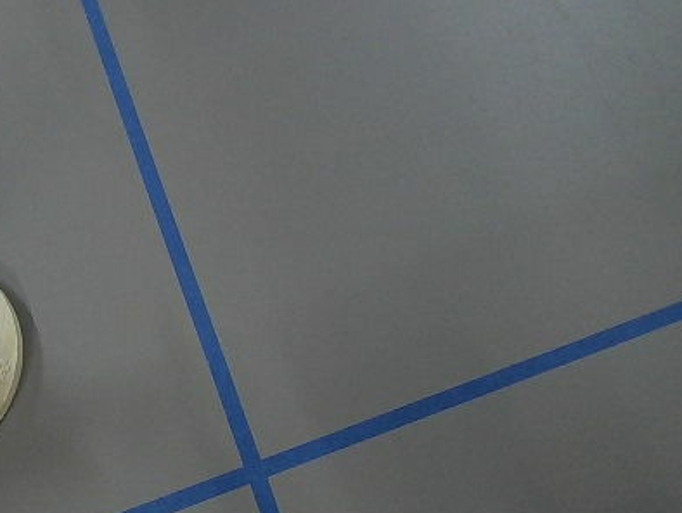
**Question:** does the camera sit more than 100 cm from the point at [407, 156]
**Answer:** nope

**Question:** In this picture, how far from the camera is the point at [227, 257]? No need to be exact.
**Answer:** 47 cm

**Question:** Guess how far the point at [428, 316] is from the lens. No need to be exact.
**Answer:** 46 cm

